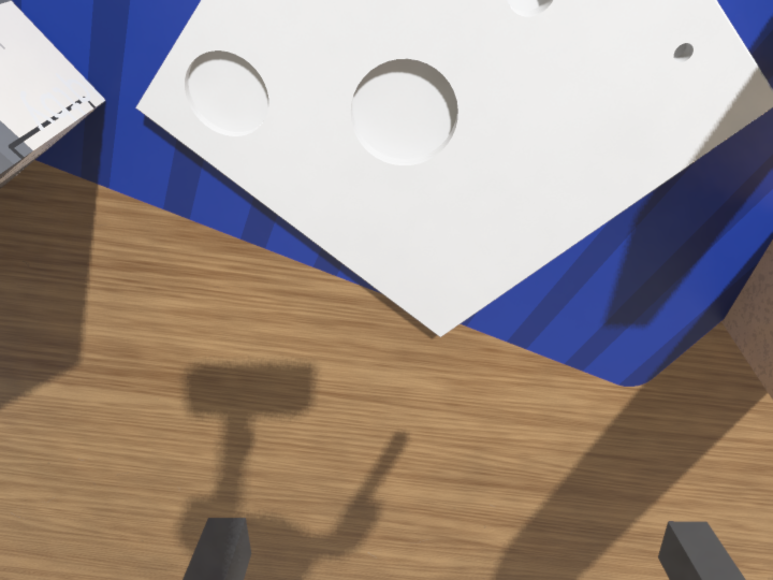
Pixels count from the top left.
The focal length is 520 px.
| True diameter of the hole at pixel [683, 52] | 6 millimetres |
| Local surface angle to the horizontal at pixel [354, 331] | 0 deg |
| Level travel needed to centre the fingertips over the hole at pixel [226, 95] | 84 millimetres |
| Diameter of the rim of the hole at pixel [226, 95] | 29 millimetres |
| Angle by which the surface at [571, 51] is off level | 0 deg |
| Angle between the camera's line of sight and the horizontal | 51 deg |
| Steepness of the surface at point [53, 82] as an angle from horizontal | 90 deg |
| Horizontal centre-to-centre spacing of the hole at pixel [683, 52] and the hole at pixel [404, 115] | 90 millimetres |
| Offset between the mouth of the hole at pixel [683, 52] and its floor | 6 millimetres |
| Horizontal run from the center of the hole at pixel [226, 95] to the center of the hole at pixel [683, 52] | 150 millimetres |
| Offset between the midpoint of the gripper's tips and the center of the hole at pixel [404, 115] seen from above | 33 millimetres |
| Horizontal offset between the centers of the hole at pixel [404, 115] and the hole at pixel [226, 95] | 62 millimetres |
